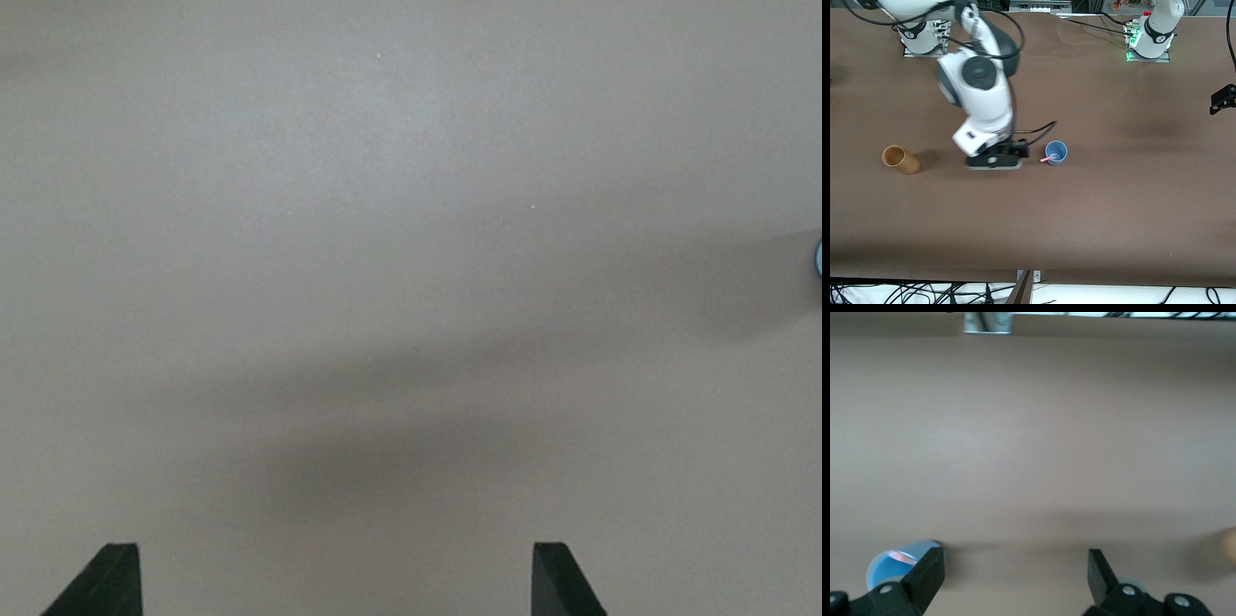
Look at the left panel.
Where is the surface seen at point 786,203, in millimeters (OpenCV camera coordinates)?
(321, -90, 580)

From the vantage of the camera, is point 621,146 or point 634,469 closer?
point 621,146

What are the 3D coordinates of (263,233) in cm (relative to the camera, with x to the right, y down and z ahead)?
(-12.6, -6.3, 56.0)

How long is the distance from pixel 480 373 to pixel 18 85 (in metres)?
0.458

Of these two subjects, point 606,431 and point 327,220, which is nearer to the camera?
point 327,220

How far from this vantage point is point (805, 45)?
1.837 ft

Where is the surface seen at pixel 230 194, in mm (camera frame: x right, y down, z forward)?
(-152, -96, 554)

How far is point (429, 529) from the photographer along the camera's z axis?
61.1 cm

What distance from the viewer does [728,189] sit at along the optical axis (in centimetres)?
57.6

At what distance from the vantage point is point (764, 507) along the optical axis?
625 mm

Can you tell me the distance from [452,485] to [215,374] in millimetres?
234

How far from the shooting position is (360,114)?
0.549m

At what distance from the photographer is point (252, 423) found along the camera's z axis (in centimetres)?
58.6

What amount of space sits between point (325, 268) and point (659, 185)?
0.960 ft

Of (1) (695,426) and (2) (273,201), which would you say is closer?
(2) (273,201)

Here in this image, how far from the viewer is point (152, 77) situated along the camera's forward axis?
535 mm

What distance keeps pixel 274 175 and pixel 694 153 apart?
0.353 metres

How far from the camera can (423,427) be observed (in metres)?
0.595

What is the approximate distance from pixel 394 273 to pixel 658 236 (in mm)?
229

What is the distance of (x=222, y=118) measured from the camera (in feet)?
1.784

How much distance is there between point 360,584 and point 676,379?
13.48 inches
